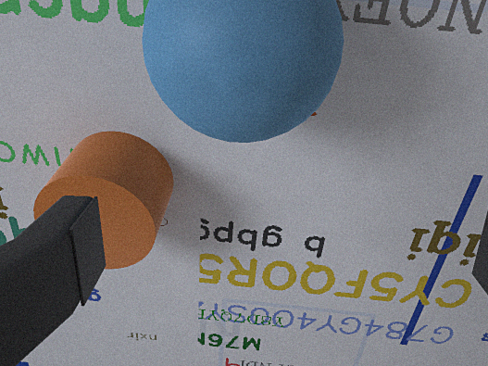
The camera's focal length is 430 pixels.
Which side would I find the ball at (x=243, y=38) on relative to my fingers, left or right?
Left
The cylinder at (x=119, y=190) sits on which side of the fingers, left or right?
Left
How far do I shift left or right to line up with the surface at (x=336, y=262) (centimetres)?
3.8 cm to the right
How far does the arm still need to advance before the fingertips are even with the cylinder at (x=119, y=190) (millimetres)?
Approximately 69 mm
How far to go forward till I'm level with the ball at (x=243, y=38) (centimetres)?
Approximately 2.6 cm
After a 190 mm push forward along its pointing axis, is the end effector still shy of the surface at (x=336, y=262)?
No
